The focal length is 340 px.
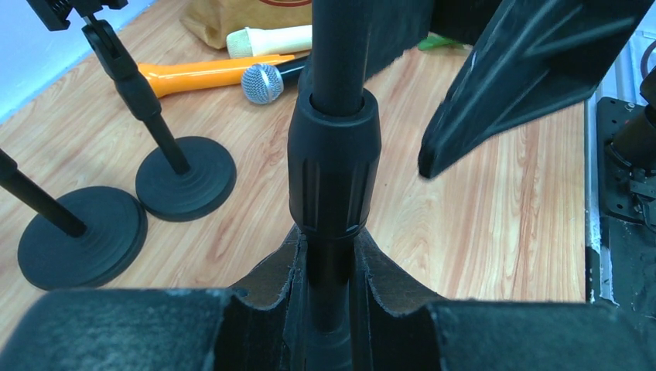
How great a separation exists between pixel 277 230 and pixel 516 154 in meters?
0.311

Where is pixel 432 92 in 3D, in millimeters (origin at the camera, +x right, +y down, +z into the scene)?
(141, -137, 477)

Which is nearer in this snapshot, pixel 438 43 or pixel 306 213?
pixel 306 213

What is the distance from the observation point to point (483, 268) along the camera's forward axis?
341mm

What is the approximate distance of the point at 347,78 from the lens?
68 millimetres

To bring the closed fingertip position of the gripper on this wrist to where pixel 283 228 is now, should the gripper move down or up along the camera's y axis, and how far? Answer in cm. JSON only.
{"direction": "down", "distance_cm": 2.5}

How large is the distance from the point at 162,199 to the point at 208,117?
0.438 feet

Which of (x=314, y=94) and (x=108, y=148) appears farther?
(x=108, y=148)

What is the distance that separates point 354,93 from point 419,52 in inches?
20.01

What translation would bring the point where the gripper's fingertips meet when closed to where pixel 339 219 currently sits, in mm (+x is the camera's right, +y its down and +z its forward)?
(3, -9, -55)

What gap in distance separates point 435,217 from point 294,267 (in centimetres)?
30.4

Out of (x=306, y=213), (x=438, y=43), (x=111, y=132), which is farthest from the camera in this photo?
(x=438, y=43)

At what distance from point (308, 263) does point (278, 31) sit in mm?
447

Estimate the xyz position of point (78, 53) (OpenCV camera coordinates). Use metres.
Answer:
(-0.385, -0.203, 0.498)

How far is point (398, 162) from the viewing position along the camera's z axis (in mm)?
408

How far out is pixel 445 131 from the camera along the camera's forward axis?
0.077m

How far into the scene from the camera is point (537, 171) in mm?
408

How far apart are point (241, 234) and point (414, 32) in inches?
10.90

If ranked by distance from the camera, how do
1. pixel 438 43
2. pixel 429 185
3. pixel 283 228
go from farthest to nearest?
pixel 438 43
pixel 429 185
pixel 283 228

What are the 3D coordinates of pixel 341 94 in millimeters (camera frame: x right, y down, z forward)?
(2, -20, 71)

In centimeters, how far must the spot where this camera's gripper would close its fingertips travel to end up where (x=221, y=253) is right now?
22.7

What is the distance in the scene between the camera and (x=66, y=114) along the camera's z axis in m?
0.432

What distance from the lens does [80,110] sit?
43.6 cm

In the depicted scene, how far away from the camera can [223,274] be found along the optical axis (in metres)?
0.329

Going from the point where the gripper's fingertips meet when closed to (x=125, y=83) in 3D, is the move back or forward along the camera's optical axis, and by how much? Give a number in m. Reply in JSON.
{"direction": "forward", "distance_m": 0.106}

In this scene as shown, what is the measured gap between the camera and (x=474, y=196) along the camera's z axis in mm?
386

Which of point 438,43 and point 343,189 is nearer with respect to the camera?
point 343,189
